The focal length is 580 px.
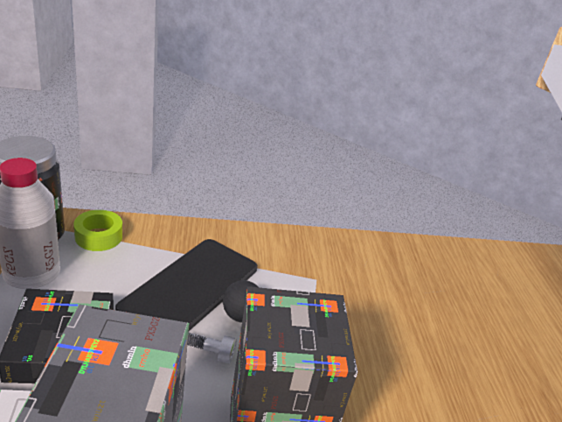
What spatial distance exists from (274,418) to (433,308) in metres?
0.28

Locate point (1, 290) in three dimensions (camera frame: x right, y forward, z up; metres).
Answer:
(-0.265, 0.538, -0.075)

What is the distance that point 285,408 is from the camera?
37.6 cm

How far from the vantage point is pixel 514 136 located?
8.015 ft

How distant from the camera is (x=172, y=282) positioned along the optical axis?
570mm

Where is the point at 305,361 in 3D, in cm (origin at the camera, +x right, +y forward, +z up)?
(1.5, 35.8, -9.3)

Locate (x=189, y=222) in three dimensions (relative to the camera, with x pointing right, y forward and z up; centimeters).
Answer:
(-10.7, 67.1, -1.4)

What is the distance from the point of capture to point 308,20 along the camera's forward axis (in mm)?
2746

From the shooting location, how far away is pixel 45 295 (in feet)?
1.66

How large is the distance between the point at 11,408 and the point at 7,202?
0.18m

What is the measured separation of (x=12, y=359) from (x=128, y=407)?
0.735 ft

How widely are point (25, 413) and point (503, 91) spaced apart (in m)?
2.44

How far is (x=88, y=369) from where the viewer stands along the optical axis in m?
0.28

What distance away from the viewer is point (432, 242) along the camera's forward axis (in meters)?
0.71

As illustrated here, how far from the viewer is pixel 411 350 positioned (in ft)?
1.82

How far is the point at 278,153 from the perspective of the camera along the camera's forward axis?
2672 millimetres
